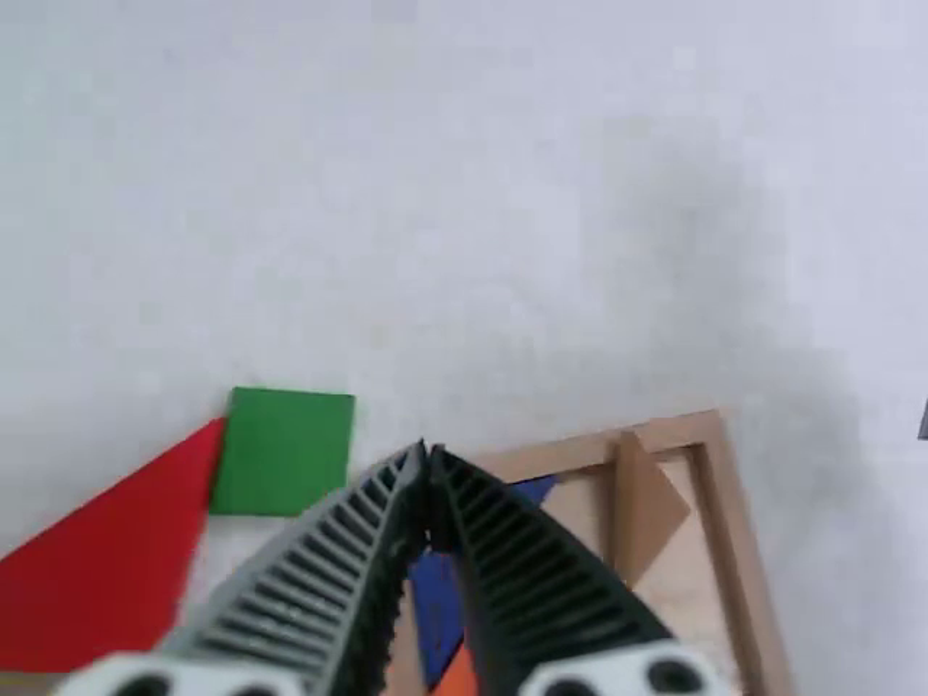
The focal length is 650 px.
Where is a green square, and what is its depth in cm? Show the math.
Location: (279, 451)
Opposite edges: (222, 449), (348, 460)
Size in the image = √((348 - 222)² + (460 - 449)²) = 126 px
Physical size ≈ 3.5 cm
Distance from the camera = focal length · physical size / size in the image = 650 · 3.5 / 126 = 18.1 cm
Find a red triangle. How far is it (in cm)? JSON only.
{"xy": [102, 557], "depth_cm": 17.6}
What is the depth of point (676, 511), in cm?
20.3
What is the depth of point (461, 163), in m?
0.226
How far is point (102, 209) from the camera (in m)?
0.207
